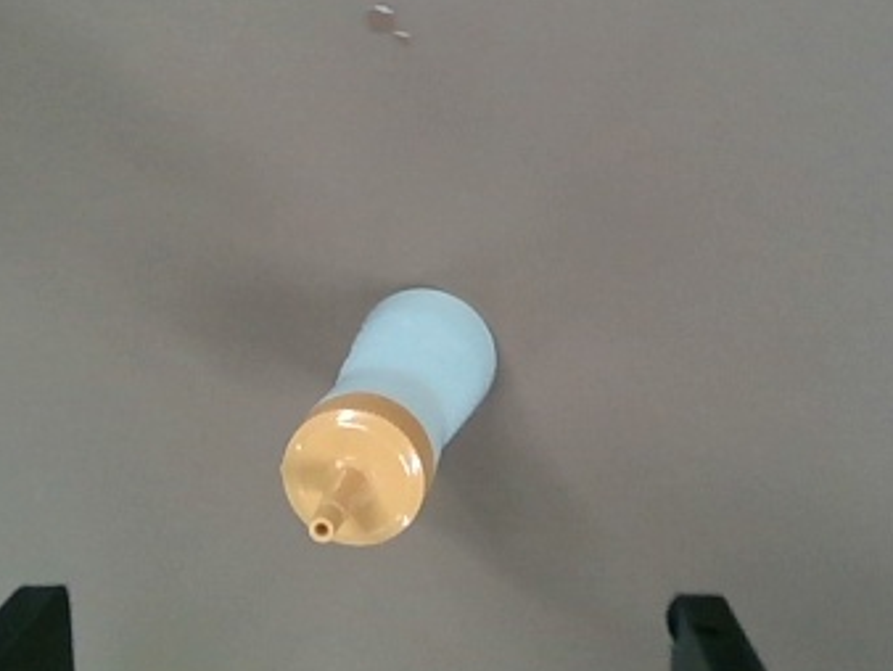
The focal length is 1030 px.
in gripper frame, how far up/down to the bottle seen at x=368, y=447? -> down by 1.5 in
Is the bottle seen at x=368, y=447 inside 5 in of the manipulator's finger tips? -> no
